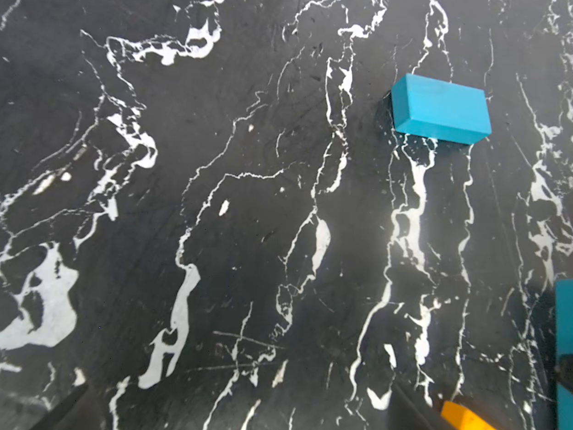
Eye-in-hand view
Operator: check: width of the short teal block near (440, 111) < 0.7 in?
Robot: Nope
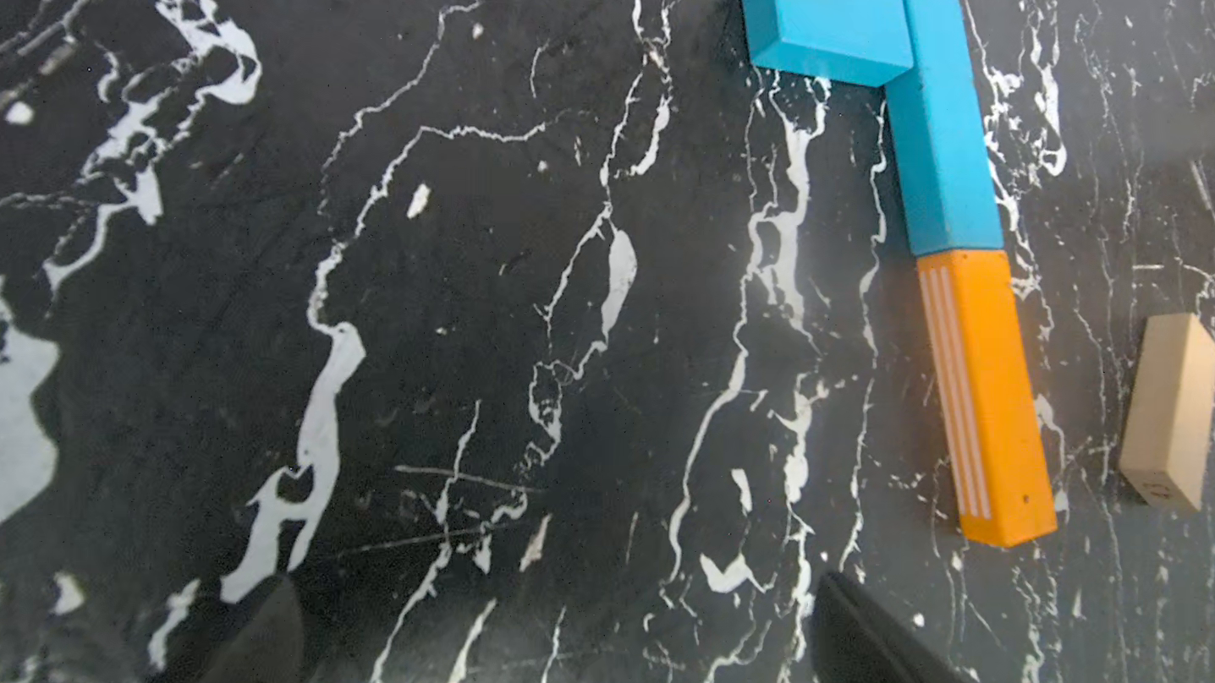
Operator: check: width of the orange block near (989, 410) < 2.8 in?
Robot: Yep
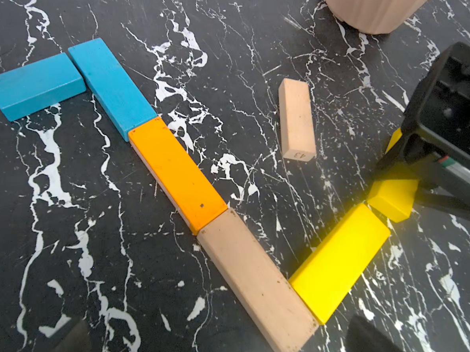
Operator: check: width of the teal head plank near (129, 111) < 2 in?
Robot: Yep
